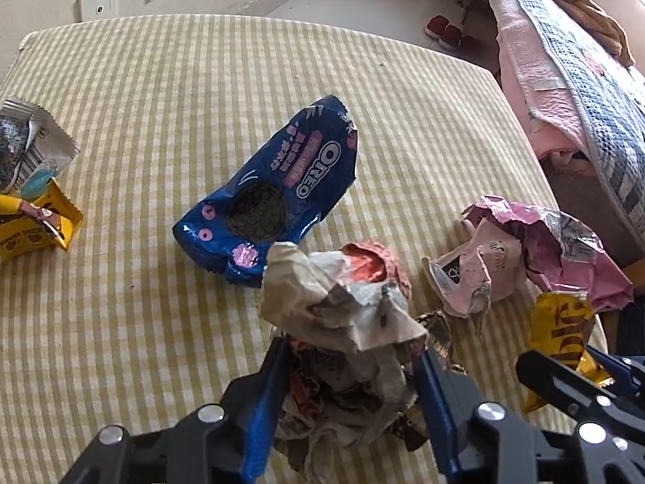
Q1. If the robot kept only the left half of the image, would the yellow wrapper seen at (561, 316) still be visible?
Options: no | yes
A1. no

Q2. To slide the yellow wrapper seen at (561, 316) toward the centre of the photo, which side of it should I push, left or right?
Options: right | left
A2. right

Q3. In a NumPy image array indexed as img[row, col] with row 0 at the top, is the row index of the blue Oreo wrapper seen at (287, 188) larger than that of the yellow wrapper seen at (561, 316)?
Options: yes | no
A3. no

